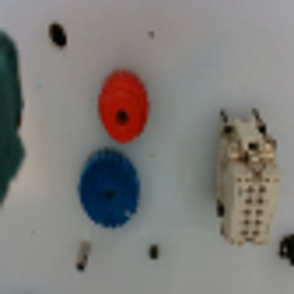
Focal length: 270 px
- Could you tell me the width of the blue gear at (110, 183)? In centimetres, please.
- 7.1 centimetres
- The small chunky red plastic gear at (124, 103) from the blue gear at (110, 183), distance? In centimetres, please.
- 10.4 centimetres
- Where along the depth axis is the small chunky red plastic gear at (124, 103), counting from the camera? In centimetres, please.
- 28.1 centimetres
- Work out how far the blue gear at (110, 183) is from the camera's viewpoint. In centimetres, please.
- 32.3 centimetres
